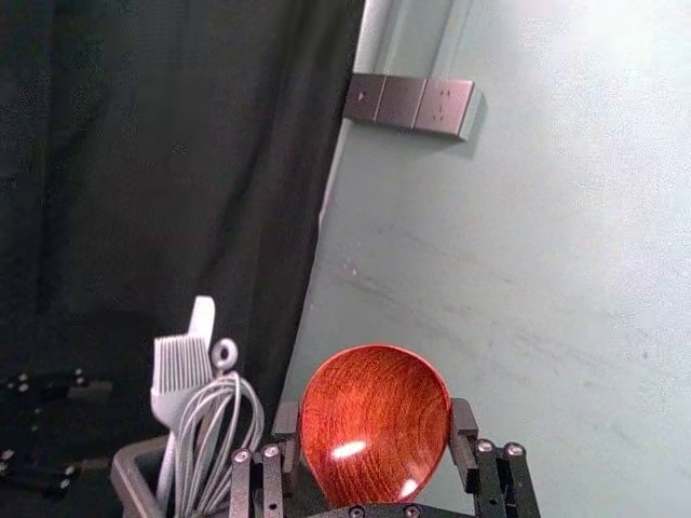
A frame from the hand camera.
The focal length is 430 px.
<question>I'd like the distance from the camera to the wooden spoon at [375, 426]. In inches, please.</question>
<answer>6.5 in.</answer>
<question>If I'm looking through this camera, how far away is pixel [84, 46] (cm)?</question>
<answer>61.5 cm.</answer>
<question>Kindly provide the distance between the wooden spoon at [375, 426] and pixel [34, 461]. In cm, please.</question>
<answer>30.7 cm.</answer>
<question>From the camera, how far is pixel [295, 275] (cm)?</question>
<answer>93.1 cm.</answer>
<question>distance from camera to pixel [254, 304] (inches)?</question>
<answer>36.7 in.</answer>
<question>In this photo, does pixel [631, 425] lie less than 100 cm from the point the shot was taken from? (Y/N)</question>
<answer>Y.</answer>
